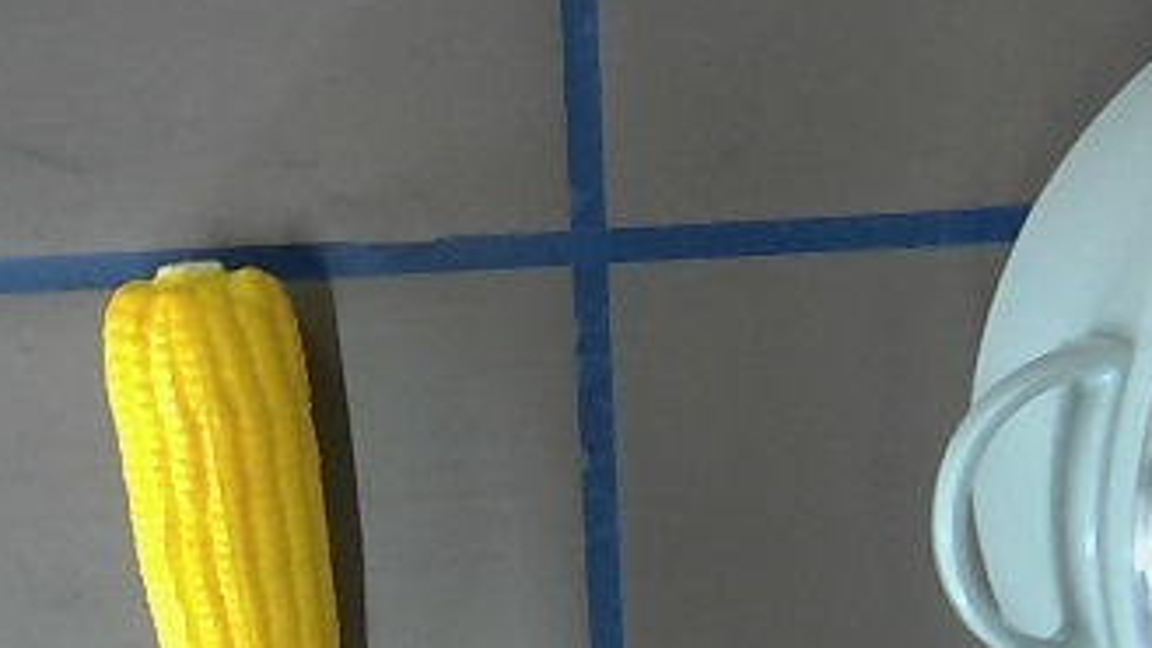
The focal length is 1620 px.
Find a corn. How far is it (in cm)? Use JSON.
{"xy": [204, 341], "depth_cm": 40.3}
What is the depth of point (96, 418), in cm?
45.5
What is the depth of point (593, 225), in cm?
44.4
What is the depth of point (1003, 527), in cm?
39.0
